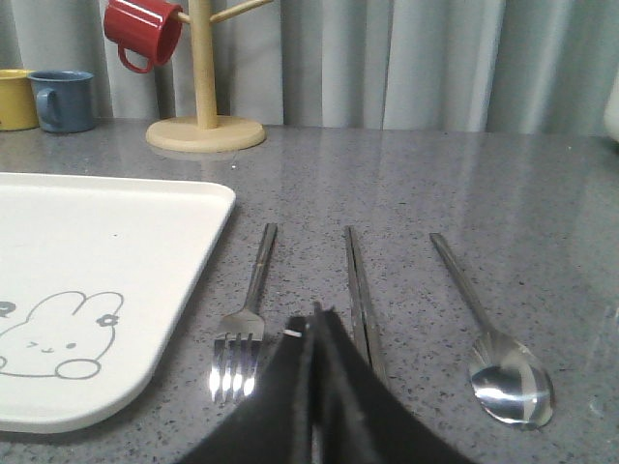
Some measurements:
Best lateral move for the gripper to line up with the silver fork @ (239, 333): left.
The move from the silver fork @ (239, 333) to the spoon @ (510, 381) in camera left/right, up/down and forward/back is 5.1 inches right, 0.7 inches down and 0.7 inches back.
